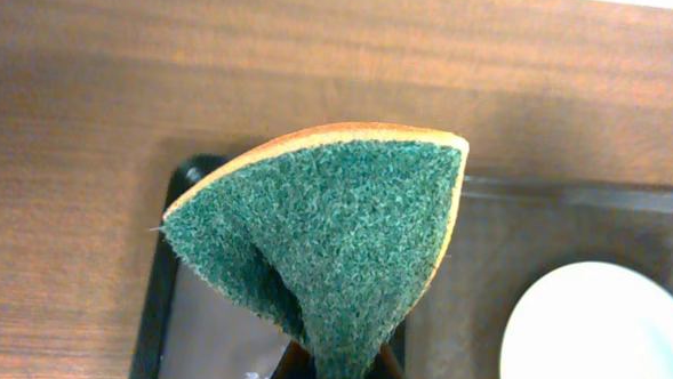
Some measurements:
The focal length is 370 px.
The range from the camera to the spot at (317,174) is 6.4 cm.
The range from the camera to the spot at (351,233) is 6.6 cm.
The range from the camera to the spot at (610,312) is 31.9 cm.
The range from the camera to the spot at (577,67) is 41.1 cm.
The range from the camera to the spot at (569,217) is 35.0 cm.
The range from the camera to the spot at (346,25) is 39.9 cm.
